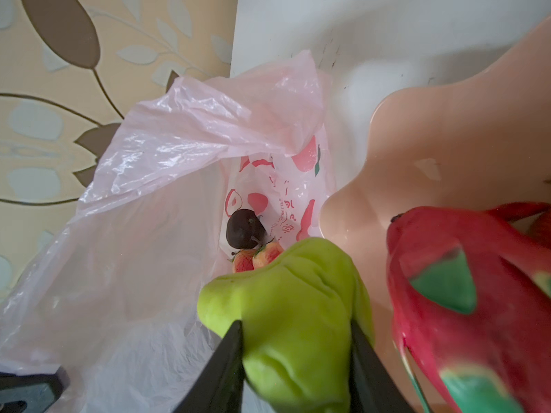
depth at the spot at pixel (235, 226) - 37.6 centimeters
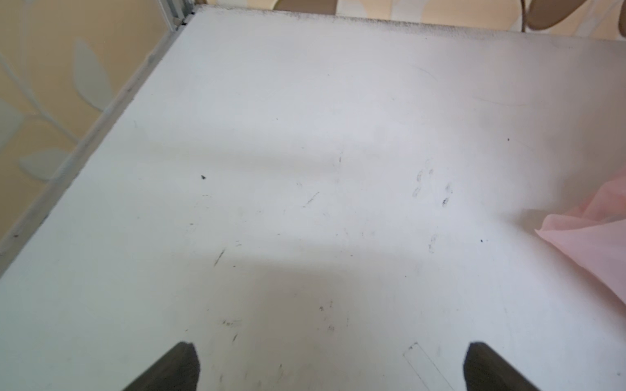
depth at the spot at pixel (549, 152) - 24.3 centimeters
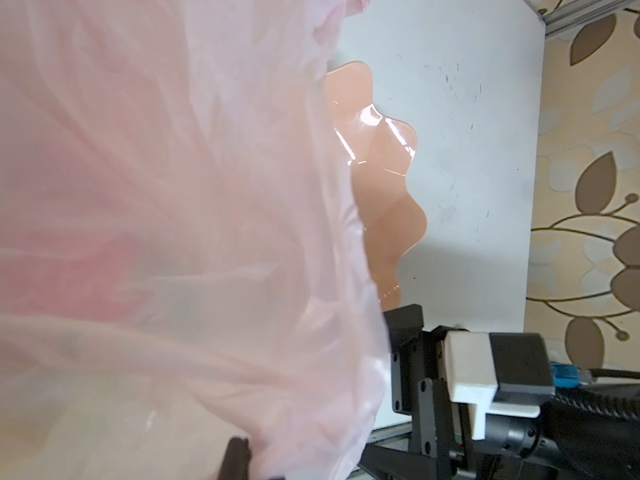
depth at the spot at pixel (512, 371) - 18.7 centimeters
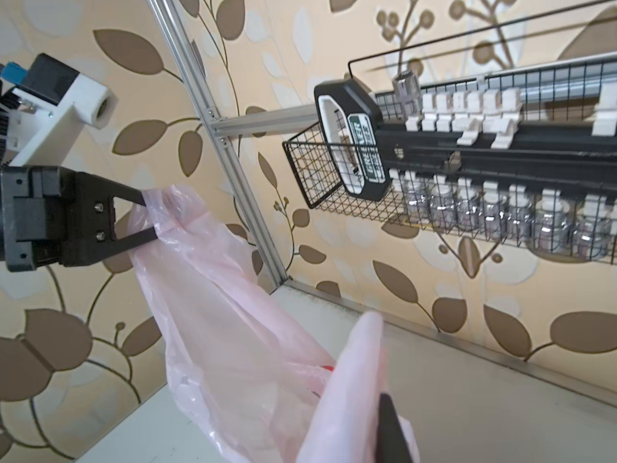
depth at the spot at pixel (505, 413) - 42.4 centimeters
